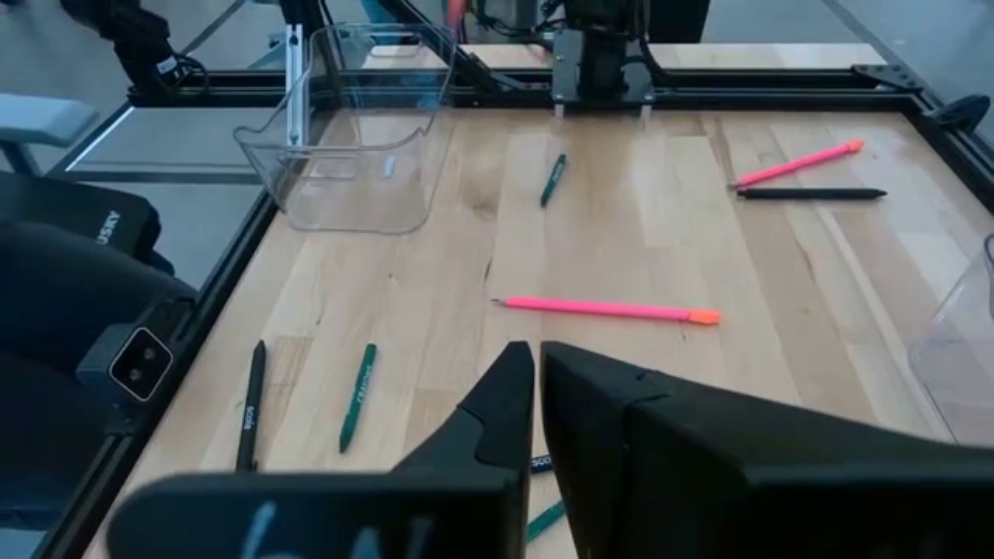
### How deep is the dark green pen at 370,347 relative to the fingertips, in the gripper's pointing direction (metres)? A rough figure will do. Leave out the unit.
0.27

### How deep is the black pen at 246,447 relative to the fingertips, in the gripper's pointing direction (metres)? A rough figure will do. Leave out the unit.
0.19

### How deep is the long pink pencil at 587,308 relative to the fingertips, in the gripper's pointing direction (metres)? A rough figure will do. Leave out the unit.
0.30

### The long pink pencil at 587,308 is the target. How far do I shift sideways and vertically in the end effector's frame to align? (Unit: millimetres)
68 right, 117 down

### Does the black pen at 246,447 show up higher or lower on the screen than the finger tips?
Lower

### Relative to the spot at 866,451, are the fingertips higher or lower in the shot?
Higher

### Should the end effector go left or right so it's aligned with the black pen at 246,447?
left

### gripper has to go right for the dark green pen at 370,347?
No

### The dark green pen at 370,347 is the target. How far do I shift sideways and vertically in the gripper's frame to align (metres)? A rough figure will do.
0.11 left, 0.14 down

